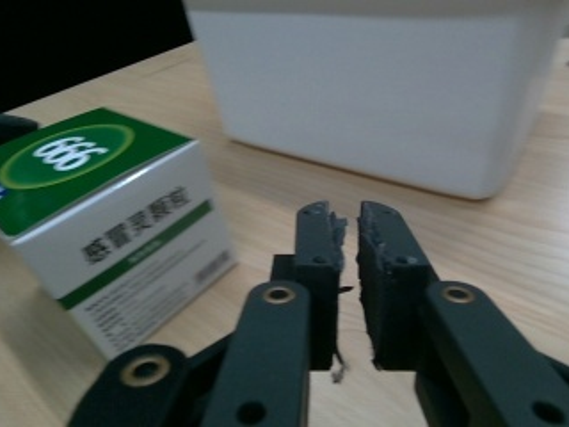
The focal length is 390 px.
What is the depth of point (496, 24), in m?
0.164
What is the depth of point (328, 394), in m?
0.146
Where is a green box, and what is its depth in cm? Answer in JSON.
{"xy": [91, 191], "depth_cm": 13.4}
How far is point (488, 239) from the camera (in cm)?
20.2
